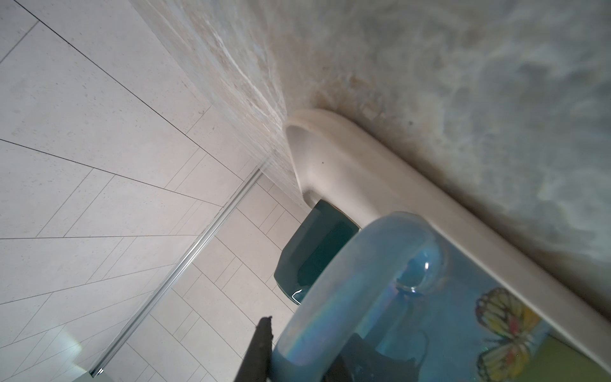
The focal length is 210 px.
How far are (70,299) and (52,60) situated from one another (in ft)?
1.59

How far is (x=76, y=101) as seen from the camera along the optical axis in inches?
10.27

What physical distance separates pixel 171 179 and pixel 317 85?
1.618 ft

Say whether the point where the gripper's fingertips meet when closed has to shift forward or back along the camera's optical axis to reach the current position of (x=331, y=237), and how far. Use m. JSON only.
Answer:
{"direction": "forward", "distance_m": 0.172}

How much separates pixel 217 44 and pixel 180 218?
588 millimetres

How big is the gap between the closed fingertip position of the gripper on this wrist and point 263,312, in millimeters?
796

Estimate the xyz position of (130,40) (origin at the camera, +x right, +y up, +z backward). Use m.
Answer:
(-0.201, 0.192, -0.264)

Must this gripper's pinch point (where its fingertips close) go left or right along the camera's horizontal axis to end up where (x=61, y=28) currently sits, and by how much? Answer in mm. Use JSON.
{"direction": "left", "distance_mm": 231}

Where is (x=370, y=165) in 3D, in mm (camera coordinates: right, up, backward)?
(27, 14, -77)

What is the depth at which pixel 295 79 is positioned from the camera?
3.81 inches

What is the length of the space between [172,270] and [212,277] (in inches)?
5.85

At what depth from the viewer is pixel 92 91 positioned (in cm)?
26.7

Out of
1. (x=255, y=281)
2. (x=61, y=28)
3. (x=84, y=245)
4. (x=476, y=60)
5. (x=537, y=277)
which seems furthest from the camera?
(x=255, y=281)

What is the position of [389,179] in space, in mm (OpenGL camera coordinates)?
(34, 9, -76)

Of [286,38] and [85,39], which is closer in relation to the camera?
[286,38]

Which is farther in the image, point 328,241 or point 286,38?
point 328,241

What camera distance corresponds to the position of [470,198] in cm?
7.5

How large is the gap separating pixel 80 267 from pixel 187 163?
29.1cm

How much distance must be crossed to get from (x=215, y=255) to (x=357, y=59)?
0.87 meters

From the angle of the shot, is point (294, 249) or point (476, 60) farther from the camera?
point (294, 249)

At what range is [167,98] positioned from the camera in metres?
0.35

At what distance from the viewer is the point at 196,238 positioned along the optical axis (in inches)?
32.30

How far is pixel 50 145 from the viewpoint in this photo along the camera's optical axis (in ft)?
0.88

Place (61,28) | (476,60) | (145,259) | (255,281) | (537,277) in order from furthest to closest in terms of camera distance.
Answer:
(255,281) > (145,259) > (61,28) > (537,277) > (476,60)

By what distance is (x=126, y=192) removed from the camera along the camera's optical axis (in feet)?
1.35

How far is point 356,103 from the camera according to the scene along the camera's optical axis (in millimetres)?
79

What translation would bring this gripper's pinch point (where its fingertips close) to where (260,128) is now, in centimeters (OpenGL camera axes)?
(-3.6, 12.9, -13.7)
